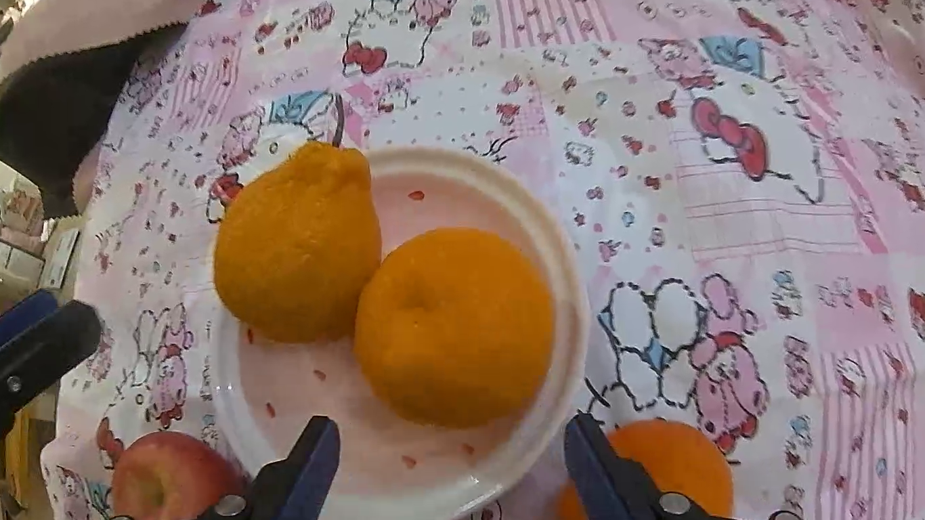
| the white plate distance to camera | 0.18 m |
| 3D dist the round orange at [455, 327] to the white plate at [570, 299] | 0.06 m |
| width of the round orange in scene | 0.08 m |
